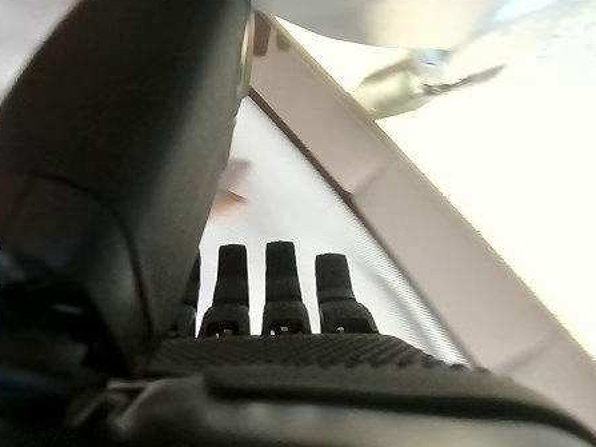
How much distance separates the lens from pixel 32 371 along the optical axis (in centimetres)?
4.5

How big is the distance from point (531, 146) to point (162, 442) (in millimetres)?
586

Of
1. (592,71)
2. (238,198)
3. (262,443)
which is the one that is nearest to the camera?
(262,443)

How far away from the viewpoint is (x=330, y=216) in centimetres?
41.0

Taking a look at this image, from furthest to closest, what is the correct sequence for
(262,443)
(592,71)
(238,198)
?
(592,71) → (238,198) → (262,443)

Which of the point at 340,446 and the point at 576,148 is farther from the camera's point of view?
the point at 576,148

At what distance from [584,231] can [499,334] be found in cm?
18.1

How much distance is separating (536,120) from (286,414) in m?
0.575

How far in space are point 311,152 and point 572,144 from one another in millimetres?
315

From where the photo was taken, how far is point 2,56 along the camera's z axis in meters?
0.333

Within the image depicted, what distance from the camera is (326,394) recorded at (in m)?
0.055

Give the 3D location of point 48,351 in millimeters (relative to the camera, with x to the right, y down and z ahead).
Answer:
(-32, 17, 47)

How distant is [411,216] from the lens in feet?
1.499

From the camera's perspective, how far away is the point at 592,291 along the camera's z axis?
1.824 feet

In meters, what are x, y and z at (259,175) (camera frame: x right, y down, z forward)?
(-0.038, -0.047, 0.392)

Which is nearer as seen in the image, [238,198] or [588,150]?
[238,198]

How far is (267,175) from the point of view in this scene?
1.301 ft

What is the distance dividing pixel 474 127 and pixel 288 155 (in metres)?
0.263

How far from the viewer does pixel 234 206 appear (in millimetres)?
364

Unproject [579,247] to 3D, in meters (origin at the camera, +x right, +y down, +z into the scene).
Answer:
(0.332, 0.030, 0.550)

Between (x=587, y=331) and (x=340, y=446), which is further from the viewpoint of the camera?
(x=587, y=331)

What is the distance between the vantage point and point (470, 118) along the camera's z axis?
54.9 centimetres

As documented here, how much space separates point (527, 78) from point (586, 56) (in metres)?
0.056
